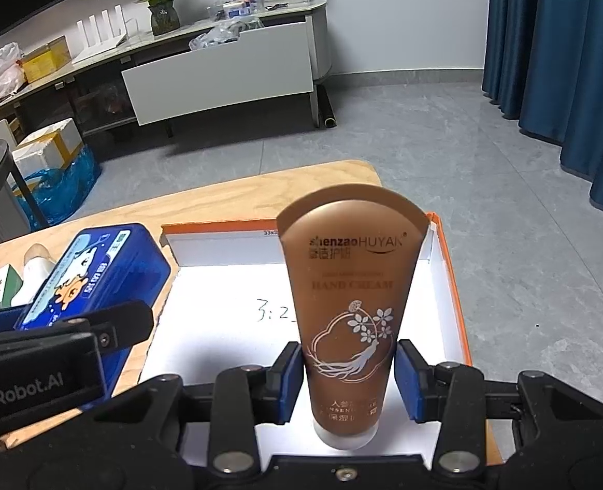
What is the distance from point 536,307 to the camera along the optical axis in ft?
2.226

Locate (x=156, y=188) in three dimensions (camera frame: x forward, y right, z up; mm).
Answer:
(1227, -491, 190)

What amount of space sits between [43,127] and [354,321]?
1.650 m

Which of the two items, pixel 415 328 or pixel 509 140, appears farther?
pixel 509 140

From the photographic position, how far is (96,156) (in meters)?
1.530

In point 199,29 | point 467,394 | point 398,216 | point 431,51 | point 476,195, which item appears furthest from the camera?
point 431,51

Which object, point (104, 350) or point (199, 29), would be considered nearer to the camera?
point (104, 350)

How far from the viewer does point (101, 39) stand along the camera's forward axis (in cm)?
131.1

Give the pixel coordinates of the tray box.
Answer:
(220, 309)

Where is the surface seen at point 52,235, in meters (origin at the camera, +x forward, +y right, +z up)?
(0.434, -0.333, 0.015)

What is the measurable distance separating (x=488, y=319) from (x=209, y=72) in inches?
40.94

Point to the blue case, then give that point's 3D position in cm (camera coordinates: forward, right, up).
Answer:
(85, 278), at (15.3, -9.8, -1.4)

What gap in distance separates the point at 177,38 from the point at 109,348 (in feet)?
4.158

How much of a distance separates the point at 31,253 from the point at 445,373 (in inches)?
15.59

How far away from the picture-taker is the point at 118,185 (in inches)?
51.22

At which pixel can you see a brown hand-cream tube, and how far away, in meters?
[349,278], 0.118 meters

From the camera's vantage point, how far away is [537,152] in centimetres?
109.9

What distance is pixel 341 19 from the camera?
1.400 metres

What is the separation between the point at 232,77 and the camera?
3.658ft

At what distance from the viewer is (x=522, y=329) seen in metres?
0.651
